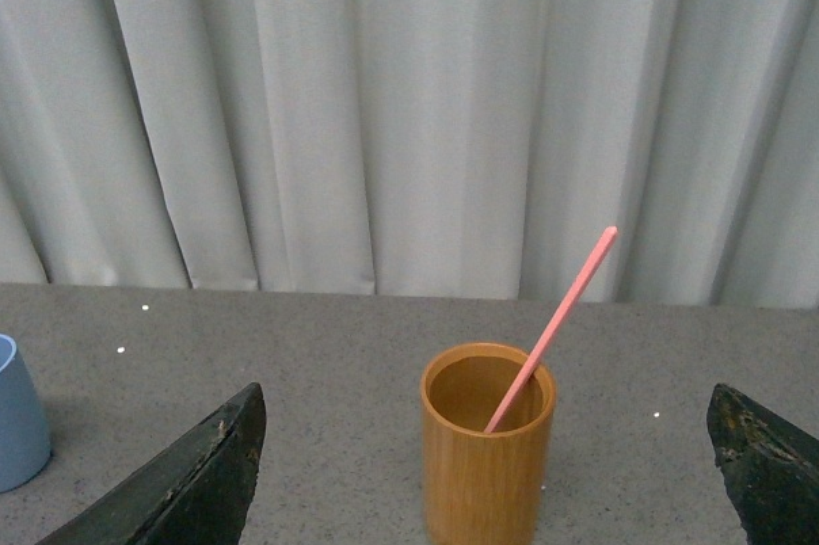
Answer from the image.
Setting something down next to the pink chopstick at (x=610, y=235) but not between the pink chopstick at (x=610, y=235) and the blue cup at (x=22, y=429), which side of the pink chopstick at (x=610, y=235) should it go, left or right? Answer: Right
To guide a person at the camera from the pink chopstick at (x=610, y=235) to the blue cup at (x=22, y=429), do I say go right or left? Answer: Left
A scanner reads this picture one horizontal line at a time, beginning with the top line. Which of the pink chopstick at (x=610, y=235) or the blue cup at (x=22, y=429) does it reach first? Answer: The pink chopstick
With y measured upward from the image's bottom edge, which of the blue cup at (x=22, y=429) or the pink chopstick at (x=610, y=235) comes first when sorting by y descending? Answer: The pink chopstick
